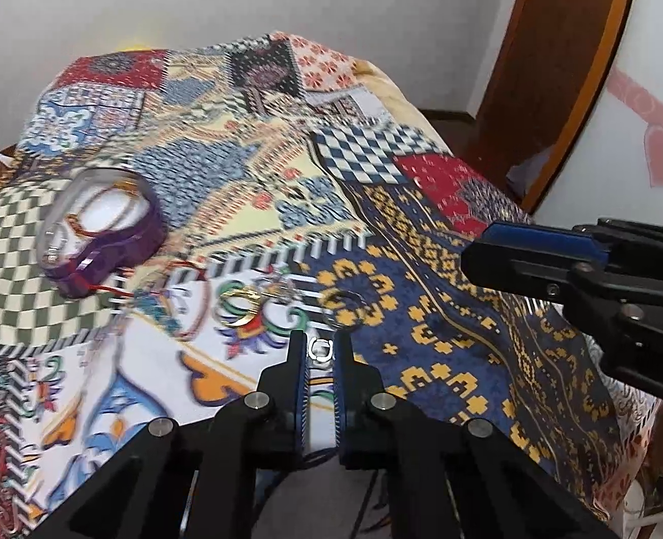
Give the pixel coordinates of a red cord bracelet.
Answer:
(188, 300)

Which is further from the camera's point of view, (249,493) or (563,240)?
(563,240)

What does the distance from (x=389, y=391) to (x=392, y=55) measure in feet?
5.859

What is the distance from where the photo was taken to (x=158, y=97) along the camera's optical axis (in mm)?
445

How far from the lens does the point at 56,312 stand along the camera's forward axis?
0.150 meters

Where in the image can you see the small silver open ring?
(321, 349)

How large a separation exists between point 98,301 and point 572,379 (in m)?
0.313

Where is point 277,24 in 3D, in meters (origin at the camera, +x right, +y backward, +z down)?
(-0.230, -1.063, -1.085)

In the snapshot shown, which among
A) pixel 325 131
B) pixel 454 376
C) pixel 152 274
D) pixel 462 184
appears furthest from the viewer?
pixel 462 184

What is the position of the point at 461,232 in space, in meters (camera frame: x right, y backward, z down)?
(0.111, -0.249, -0.031)

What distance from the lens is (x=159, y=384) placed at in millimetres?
112

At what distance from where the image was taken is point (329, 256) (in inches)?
6.94

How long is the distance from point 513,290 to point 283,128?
0.241m

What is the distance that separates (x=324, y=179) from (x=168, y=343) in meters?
0.160

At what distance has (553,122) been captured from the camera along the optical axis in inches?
49.56

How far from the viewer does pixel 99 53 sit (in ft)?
2.574

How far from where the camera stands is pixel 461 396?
0.116 m

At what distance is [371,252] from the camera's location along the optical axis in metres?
0.185

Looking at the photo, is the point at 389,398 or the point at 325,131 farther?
the point at 325,131
